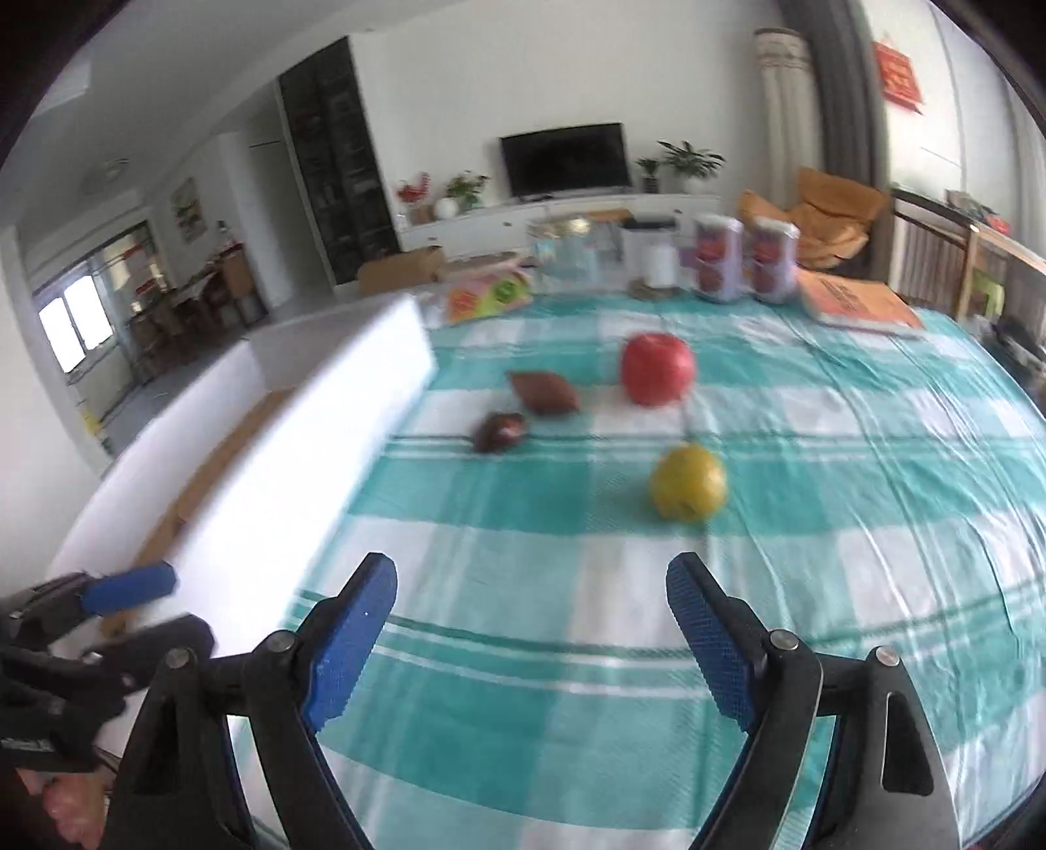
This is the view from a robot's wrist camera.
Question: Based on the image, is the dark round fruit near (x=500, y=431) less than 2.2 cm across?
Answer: no

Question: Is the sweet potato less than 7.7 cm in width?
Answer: yes

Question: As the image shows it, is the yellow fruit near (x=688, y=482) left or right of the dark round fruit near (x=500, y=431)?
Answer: right

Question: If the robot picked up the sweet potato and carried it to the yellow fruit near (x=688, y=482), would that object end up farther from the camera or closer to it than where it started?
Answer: closer

